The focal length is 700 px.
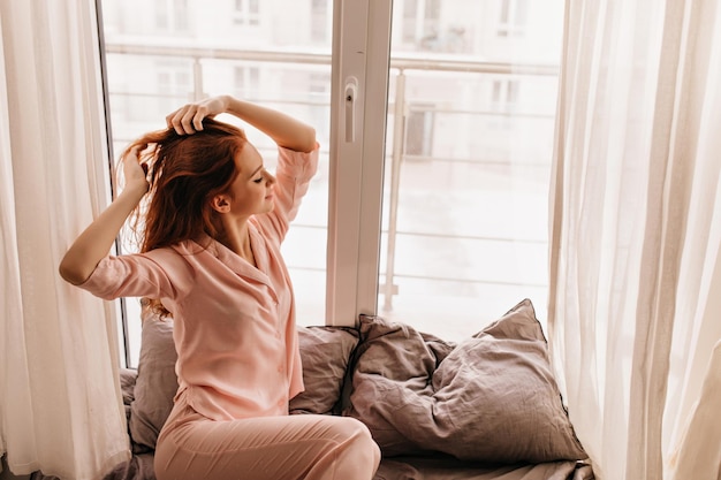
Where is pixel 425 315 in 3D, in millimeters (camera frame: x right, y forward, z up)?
(189, 2021, -220)

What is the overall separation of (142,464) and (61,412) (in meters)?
0.22

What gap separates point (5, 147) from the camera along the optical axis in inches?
61.7

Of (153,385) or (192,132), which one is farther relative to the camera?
(153,385)

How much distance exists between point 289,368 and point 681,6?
1.09 meters

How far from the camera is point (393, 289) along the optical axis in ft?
6.52

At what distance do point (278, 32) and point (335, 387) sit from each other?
0.92 m

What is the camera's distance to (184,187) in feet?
4.63

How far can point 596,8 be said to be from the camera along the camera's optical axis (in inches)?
55.6

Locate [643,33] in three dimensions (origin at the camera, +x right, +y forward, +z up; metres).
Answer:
(0.53, 1.31, 0.39)

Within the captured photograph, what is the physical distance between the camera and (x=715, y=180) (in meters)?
1.36

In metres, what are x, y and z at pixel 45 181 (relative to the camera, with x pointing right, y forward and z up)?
(-0.67, 1.49, 0.13)

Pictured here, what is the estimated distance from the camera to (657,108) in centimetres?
125

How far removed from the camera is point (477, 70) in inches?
69.1

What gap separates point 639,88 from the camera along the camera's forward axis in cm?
134

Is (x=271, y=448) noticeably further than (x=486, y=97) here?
No

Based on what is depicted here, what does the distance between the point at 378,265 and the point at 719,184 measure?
2.84ft

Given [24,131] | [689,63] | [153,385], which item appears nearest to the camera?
[689,63]

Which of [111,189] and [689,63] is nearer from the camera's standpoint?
[689,63]

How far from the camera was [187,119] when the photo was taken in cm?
138

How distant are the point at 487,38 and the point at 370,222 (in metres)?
0.55

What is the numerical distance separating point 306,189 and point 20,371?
0.78 metres

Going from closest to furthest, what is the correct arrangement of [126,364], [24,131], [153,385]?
[24,131]
[153,385]
[126,364]
